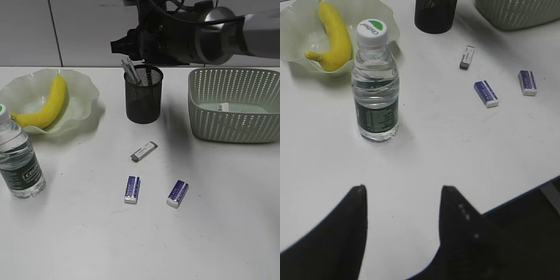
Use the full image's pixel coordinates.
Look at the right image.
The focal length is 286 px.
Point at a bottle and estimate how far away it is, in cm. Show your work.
Pixel: (376, 93)
Endpoints: (352, 81), (399, 78)
Apparent size = √((399 − 352)² + (81 − 78)²) = 47 px
Physical size ≈ 5.4 cm
Distance = focal length × physical size ÷ apparent size = 286 × 5.4 ÷ 47 = 32.9 cm
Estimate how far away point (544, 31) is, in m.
0.573
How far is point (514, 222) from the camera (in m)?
1.125
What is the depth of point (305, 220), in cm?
34.2
